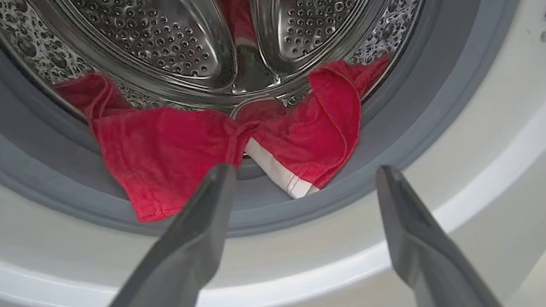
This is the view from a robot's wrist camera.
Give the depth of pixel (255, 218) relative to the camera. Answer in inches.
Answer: about 11.5 in
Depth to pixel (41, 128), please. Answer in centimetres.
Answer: about 24.2 cm
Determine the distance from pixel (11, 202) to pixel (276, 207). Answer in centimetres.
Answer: about 17.4 cm
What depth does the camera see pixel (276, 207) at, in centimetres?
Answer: about 29.2 cm
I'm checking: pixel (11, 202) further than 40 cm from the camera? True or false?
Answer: false
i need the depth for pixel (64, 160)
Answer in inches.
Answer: about 9.6 in
